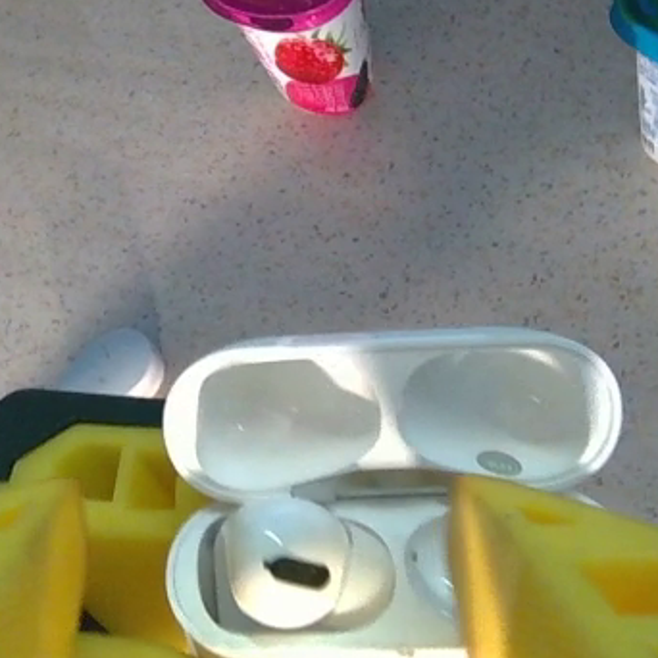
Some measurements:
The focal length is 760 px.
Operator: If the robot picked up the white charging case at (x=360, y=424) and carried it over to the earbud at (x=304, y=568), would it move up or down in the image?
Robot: down
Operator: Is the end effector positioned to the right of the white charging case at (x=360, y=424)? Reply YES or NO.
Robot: NO
